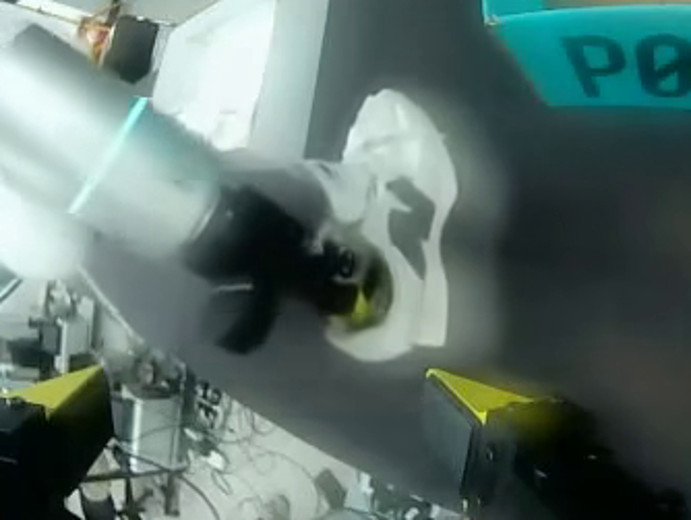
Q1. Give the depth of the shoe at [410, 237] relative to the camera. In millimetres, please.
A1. About 431mm.

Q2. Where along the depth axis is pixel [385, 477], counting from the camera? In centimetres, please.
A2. About 46.8cm.

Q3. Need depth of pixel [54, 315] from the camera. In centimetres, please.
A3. About 312.4cm.

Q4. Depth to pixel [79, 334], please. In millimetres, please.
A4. About 2903mm.

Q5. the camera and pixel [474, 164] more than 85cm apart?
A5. No.

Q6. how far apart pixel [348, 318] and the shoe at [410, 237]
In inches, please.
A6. About 3.9in.

